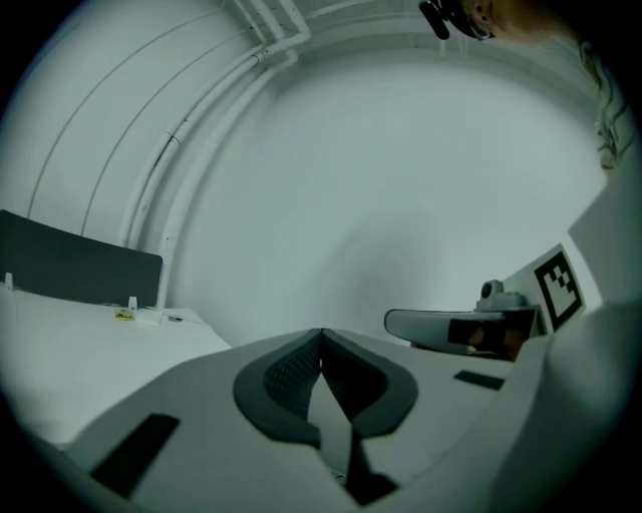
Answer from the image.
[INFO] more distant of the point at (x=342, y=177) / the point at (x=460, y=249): the point at (x=342, y=177)
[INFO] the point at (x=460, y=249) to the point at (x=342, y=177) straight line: 48 cm
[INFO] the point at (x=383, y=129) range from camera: 52 cm
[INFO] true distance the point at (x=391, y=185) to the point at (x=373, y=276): 32 cm
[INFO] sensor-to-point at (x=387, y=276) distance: 43 cm
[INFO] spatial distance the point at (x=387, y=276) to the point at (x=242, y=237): 66 cm
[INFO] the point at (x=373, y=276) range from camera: 44 cm
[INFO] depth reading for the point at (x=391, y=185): 47 cm
